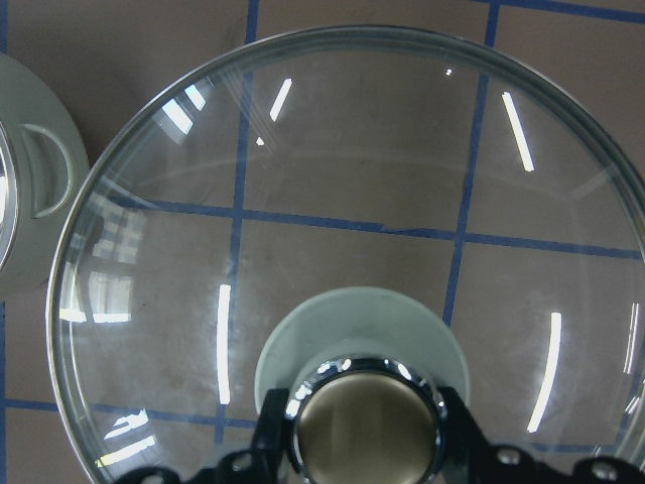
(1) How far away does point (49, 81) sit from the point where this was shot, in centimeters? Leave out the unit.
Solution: 46
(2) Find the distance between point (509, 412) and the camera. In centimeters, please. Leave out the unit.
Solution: 52
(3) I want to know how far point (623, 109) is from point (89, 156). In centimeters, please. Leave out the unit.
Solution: 55
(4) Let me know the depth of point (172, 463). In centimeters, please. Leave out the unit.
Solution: 22
